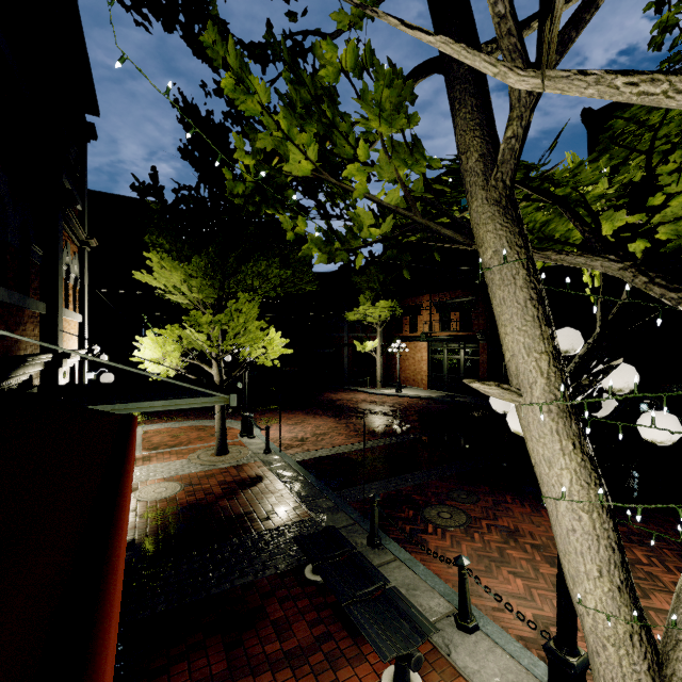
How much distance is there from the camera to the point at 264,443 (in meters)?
11.9

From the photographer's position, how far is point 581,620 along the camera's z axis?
206 centimetres

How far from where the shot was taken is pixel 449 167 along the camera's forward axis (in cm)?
380

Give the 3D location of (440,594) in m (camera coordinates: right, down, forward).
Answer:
(1.41, 3.59, 4.83)

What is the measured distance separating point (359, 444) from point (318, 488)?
4.15 m

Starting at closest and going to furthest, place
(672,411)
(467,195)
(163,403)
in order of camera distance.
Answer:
1. (467,195)
2. (163,403)
3. (672,411)

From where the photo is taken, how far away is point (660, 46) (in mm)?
3596

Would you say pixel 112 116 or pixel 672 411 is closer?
pixel 672 411

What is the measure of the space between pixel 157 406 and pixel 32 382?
3.17 m

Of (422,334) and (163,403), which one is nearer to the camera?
(163,403)

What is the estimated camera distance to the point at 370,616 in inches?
148

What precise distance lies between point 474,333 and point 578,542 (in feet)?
68.8

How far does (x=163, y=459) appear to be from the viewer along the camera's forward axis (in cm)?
1041

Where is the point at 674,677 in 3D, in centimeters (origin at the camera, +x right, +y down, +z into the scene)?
(176, 178, 180)

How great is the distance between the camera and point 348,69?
2191 mm

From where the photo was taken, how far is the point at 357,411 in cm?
1800

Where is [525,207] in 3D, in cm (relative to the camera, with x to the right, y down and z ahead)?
(207, -150, 382)

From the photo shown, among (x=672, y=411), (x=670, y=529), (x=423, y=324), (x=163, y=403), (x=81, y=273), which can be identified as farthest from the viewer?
(x=423, y=324)

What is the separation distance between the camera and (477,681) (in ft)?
11.8

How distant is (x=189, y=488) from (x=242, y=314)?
4795mm

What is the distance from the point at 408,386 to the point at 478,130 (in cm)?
2525

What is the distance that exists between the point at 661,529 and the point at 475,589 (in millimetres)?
4642

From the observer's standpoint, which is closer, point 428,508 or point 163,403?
point 163,403
